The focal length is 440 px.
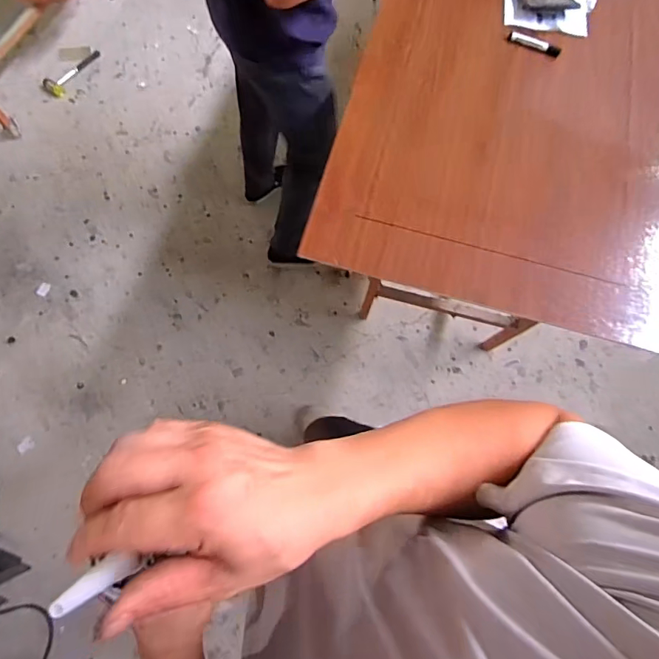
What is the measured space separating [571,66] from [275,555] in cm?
129.3

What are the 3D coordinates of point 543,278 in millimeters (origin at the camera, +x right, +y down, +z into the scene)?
(416, -101, 855)

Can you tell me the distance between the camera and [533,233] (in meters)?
0.896

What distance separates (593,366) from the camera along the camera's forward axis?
5.471ft

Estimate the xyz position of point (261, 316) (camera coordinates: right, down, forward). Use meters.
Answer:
(-0.264, -0.054, 1.688)

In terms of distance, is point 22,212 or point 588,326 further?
point 22,212

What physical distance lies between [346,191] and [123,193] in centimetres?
134.1

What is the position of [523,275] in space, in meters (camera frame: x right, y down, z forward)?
(0.379, -0.107, 0.859)

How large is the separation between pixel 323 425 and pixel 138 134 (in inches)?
67.12

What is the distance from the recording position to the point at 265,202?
5.965 feet

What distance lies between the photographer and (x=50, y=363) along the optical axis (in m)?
1.605

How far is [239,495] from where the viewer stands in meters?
0.240

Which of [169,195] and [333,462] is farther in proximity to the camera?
[169,195]

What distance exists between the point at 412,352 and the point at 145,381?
0.992 m

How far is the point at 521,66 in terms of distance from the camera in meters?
1.047

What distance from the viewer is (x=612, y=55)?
3.488 feet

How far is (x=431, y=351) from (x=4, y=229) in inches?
71.64

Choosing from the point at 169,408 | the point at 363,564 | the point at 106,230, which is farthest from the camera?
the point at 106,230

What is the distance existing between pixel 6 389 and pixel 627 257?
1.918m

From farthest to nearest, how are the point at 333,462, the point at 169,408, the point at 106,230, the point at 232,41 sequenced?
the point at 106,230 > the point at 169,408 > the point at 232,41 > the point at 333,462

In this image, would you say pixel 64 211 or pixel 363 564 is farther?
pixel 64 211

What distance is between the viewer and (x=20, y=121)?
1.907 meters

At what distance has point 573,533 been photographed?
0.843 ft
